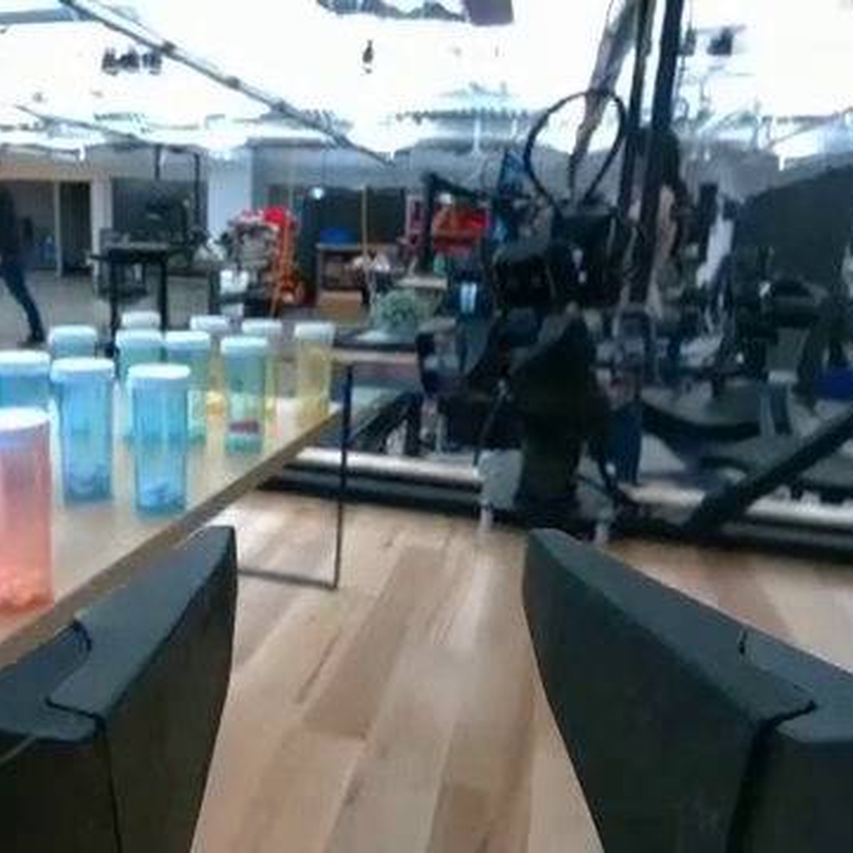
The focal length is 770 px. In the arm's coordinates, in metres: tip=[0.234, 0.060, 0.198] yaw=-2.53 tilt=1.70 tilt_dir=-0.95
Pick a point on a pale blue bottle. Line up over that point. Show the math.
Pale blue bottle: at (186, 344)
Going straight down, the gripper lands: below the image
Offset right in the image ≈ -0.091 m
Offset up in the image ≈ 0.335 m
Image right, in the arm's axes = (cos(yaw), sin(yaw)) = (cos(-2.53), sin(-2.53)) = (-0.819, -0.574)
Image up, in the arm's axes = (-sin(yaw), cos(yaw)) = (0.574, -0.819)
Move = offset right × image right + offset up × image up = -0.091 × (-0.819, -0.574) + 0.335 × (0.574, -0.819) = (0.267, -0.222) m
New position = tip + move = (0.234, 0.060) + (0.267, -0.222) = (0.501, -0.162) m
Length of the move = √(0.267² + (-0.222)²) = 0.347 m
Already lined up (within 0.02 m)? 0.347 ≥ 0.02, so no
